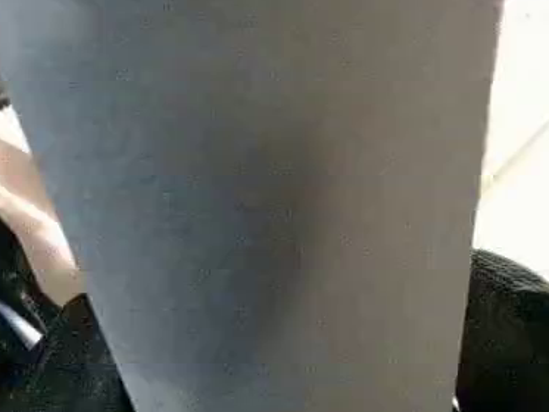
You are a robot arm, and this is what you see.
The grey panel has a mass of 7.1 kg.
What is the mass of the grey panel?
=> The grey panel has a mass of 7.1 kg.
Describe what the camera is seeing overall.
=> A flat, plain grey surface fills most of the view, with a soft shadow across its middle. Black parts show at the lower left and right, and the background on either side is very bright. There is also something tan or pinkish at the left edge.
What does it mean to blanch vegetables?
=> Boil them briefly, then cool in ice water.
Work out how far the spot seen at (259,162) is from the camera's viewpoint. Measure in inches.
=> Approximately 1.8 inches
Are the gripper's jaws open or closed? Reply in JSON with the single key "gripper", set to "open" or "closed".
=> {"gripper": "open"}
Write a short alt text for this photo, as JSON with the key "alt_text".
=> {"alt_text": "A plain grey surface seen up close, with dark shapes in the lower corners and bright light at the sides"}
